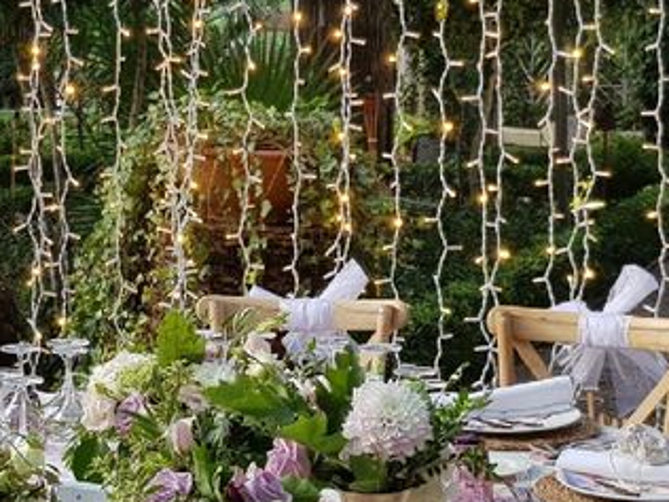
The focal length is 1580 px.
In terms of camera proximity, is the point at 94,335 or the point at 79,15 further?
the point at 79,15

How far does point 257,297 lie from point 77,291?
149cm

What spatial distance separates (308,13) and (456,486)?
9.41 ft

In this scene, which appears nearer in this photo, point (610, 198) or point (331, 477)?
point (331, 477)

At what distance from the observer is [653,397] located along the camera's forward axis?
110 inches

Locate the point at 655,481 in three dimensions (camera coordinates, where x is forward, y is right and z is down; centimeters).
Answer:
(217, 44, 31)

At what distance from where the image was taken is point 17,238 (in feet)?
24.7

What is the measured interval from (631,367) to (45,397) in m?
1.25

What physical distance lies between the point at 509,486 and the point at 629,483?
180 mm

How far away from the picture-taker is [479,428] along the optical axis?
2.54 m

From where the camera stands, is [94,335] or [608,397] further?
[608,397]

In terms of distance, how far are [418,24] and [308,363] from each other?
606cm

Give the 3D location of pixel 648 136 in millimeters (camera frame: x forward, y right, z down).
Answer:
(10918, 2163, -788)

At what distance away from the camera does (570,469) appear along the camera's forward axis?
2.24 metres

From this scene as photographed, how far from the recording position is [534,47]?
32.6 feet

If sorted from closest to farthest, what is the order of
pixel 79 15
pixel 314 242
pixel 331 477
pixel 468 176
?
1. pixel 331 477
2. pixel 314 242
3. pixel 79 15
4. pixel 468 176

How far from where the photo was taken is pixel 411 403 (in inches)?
63.4

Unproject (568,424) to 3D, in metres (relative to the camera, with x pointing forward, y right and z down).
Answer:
(2.55, 0.37, 0.28)

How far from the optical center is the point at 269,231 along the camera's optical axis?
414 centimetres

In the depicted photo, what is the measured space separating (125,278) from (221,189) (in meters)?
0.43

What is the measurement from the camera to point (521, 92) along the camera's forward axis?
12.0m

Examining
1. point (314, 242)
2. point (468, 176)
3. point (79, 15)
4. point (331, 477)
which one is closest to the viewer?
point (331, 477)

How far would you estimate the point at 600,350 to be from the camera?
297 cm
